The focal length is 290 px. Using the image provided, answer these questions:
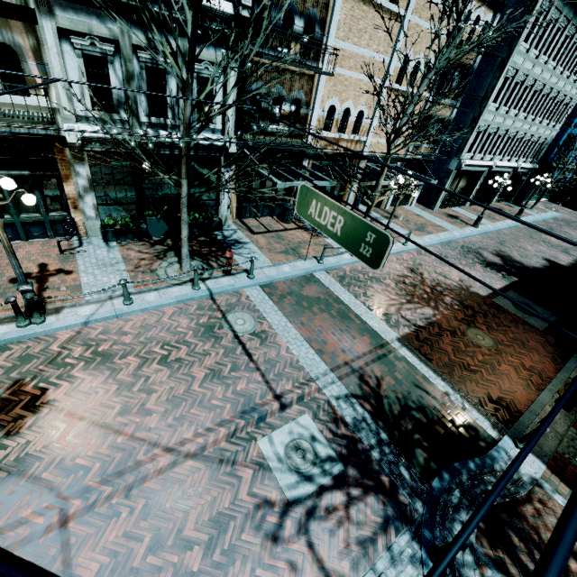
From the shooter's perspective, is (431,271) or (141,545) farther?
(431,271)

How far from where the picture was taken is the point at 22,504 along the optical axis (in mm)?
4598

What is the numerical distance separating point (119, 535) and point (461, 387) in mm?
8582

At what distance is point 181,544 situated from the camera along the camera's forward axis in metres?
4.57

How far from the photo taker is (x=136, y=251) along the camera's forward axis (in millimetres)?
10484

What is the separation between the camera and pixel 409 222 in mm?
18812

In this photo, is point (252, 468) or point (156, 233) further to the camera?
point (156, 233)

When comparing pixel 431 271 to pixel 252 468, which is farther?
pixel 431 271

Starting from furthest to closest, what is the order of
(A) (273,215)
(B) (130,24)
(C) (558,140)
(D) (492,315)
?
(C) (558,140) > (A) (273,215) > (D) (492,315) > (B) (130,24)

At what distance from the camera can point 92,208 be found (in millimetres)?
10195

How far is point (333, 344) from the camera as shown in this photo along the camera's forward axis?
8.72 metres

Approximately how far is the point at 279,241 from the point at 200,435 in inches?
358

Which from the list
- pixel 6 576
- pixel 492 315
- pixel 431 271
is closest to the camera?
pixel 6 576

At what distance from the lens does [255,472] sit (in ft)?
18.3

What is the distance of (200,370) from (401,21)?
13045mm

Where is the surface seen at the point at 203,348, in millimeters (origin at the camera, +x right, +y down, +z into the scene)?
(-2281, 1605, 7723)

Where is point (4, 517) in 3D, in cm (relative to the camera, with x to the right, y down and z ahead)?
(-436, 353, 444)

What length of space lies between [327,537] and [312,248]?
10347 millimetres

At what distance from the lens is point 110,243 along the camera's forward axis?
34.6 ft

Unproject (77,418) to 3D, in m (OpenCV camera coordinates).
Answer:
(-4.20, 2.60, 5.75)

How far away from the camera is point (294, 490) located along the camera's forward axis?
17.9ft

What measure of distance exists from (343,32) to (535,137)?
22.7 metres

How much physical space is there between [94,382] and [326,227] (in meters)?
6.18
